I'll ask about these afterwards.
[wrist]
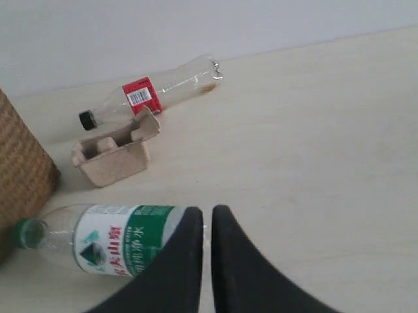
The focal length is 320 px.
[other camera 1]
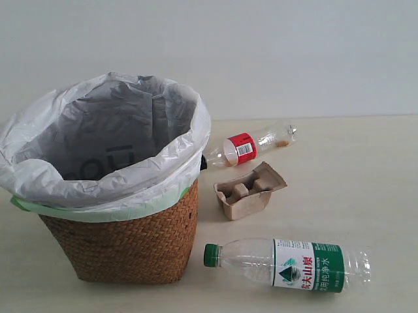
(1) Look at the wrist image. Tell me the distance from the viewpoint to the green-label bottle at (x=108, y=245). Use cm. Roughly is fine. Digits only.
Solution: 28
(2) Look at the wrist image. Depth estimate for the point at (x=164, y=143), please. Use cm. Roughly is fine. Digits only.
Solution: 48
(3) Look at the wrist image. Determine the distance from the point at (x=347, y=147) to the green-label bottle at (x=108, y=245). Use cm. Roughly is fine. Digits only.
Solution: 28
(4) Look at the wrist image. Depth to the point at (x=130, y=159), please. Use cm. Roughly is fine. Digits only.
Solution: 43
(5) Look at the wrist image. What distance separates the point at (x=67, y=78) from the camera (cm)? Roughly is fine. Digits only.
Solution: 74
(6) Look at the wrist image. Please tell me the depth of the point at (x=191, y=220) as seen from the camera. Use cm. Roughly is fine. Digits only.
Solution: 10
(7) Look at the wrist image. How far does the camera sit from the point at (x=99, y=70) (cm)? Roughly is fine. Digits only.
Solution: 71
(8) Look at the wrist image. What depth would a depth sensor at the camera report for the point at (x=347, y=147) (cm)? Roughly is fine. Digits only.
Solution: 38
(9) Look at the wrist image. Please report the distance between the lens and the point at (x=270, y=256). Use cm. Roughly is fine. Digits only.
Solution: 29
